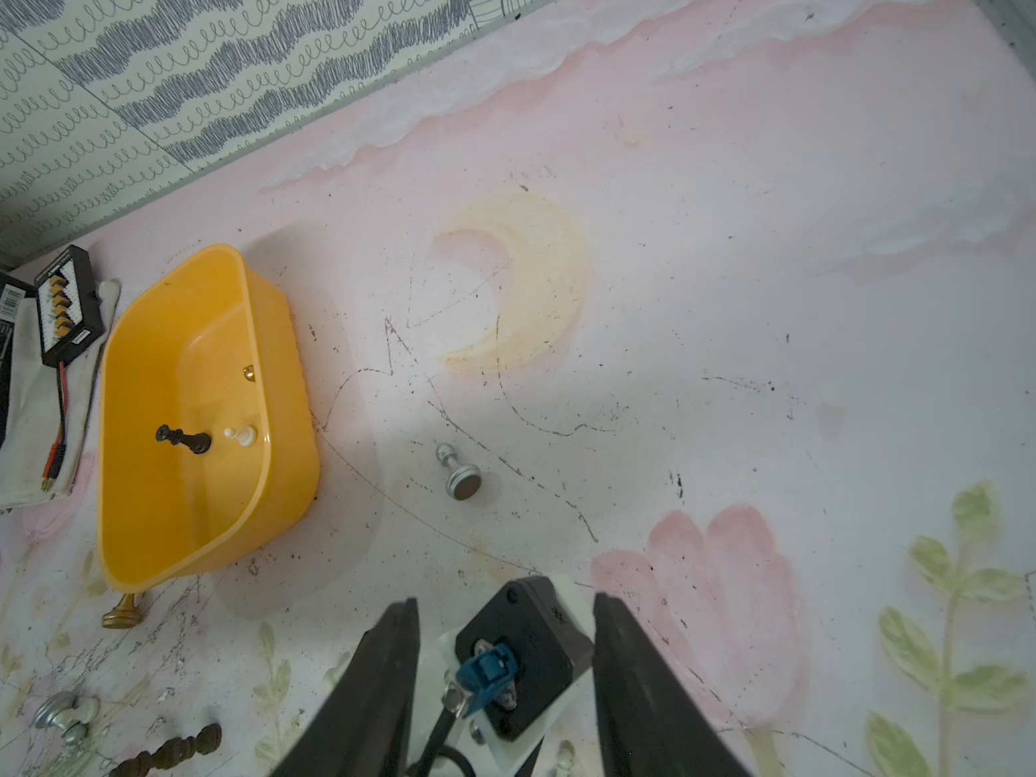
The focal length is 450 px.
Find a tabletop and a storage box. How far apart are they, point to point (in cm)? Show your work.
Tabletop: pixel (764, 326), depth: about 27.3 cm
Storage box: pixel (144, 368), depth: about 41.7 cm
Gap in the image plane: about 49.4 cm
Depth gap = 41.7 - 27.3 = 14.4 cm
Distance = sqrt(gap in the image plane^2 + depth gap^2) = sqrt(49.4^2 + 14.4^2) = 51.5 cm
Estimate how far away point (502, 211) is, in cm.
37.1
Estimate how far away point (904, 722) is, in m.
0.201
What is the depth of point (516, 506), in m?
0.293
